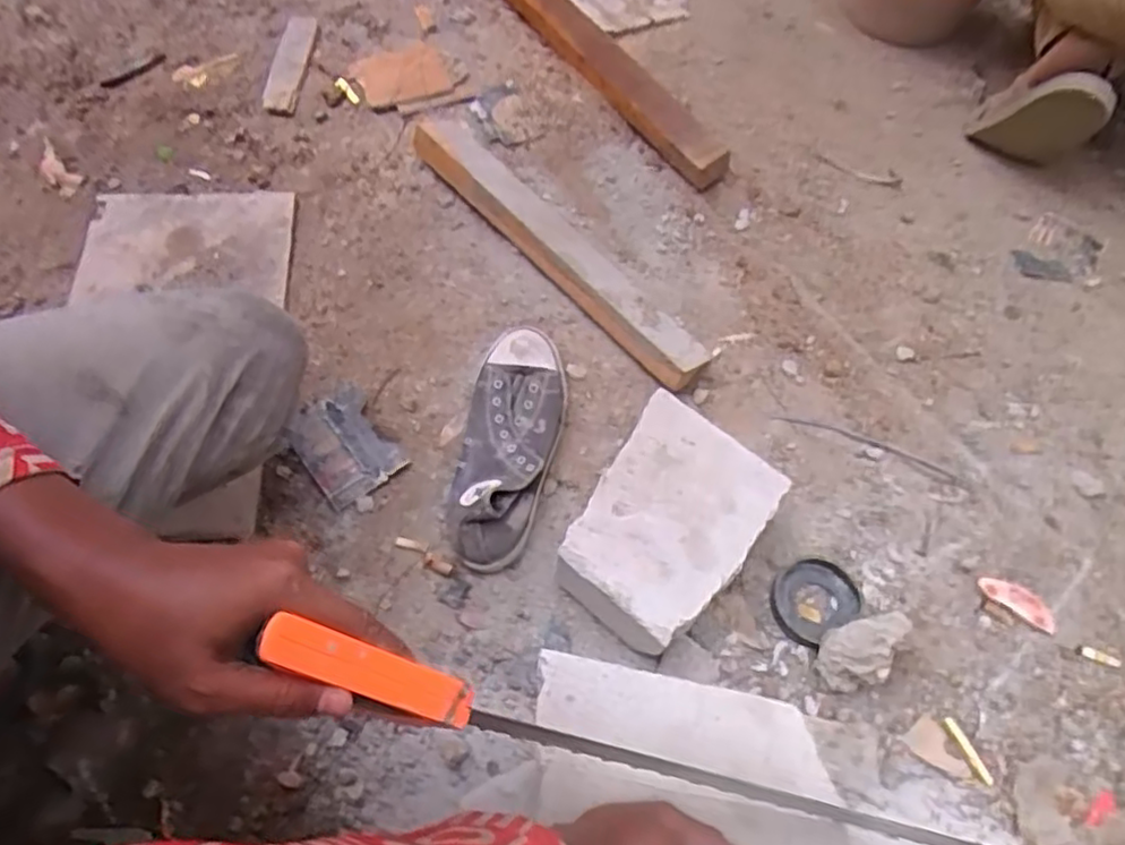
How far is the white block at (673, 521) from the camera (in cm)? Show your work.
Edge pixels: (727, 434), (605, 626)
True span across the view ≈ 21.8 cm
Span in pixels = √((727 − 605)² + (626 − 434)²) = 227 px
Focal length ≈ 730 px
Distance = focal length × true span ÷ span in pixels = 730 × 21.8 ÷ 227 = 70.1 cm
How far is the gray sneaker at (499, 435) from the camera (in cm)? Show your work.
Edge pixels: (538, 329), (477, 571)
True span across the view ≈ 25.5 cm
Span in pixels = √((538 − 477)² + (571 − 329)²) = 250 px
Distance = focal length × true span ÷ span in pixels = 730 × 25.5 ÷ 250 = 74.5 cm
